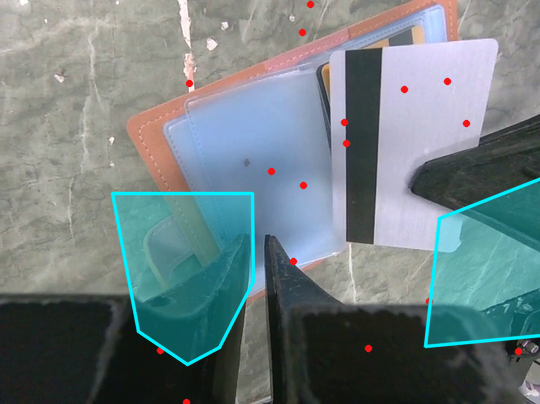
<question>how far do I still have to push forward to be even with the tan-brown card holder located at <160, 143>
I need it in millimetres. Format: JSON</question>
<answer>{"estimate_mm": 18}</answer>
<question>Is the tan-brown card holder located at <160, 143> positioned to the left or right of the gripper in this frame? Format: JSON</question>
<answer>{"estimate": "left"}</answer>
